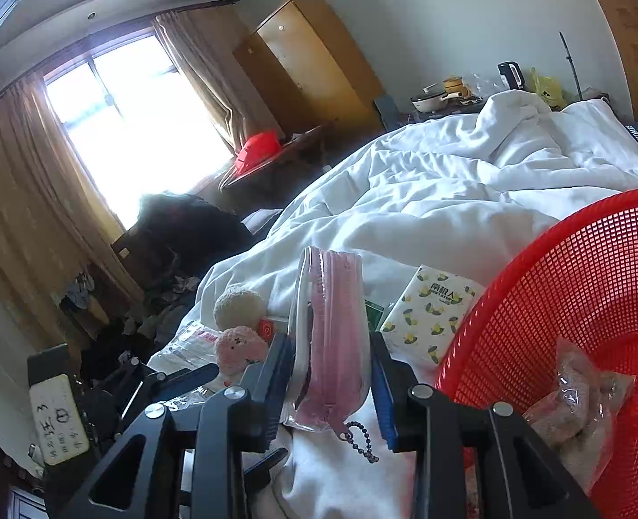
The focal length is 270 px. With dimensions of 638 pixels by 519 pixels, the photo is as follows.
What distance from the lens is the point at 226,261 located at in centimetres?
50.9

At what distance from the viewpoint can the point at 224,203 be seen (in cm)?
197.0

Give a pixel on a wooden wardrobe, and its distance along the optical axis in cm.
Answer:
(311, 67), 180.2 cm

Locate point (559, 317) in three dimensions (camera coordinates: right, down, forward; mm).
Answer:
(220, 51, 172)

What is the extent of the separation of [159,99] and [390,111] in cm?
198.3

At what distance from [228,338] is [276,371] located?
0.19 m

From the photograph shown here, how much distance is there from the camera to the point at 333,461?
14.1 centimetres

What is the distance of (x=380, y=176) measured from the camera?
727mm

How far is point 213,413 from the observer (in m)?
0.07

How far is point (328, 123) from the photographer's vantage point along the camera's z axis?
184.1cm

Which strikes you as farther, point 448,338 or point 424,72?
point 424,72

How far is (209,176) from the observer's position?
2003 millimetres

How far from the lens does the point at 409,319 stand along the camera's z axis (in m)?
0.20

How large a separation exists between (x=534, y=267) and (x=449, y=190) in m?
0.29

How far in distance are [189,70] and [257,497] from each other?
260.5 centimetres

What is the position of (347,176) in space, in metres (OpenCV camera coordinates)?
(0.088, -0.259, 0.817)

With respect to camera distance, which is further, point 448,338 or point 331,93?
point 331,93

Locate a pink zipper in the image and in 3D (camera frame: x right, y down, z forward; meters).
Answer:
(329, 325), at (0.004, 0.027, 0.112)

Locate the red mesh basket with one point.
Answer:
[604,307]

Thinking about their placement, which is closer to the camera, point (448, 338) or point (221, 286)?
point (448, 338)

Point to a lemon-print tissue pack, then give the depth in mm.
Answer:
(431, 311), 199 mm
